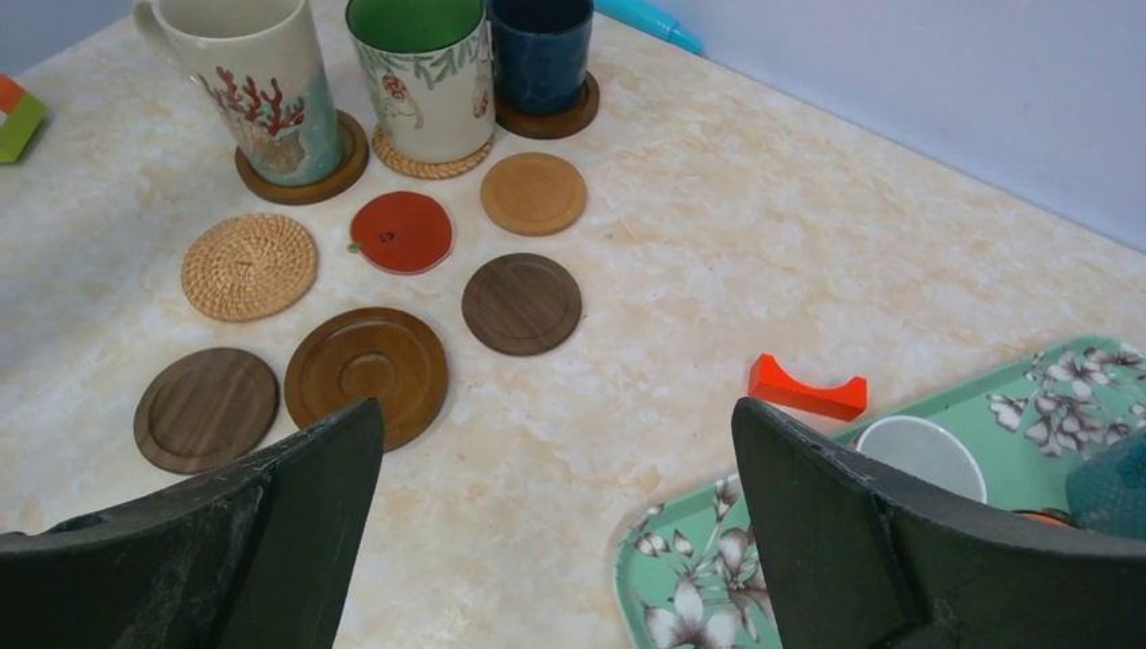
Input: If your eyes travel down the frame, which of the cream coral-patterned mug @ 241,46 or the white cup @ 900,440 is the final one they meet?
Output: The white cup
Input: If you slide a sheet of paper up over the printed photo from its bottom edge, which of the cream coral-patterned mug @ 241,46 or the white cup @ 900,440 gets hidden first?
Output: The white cup
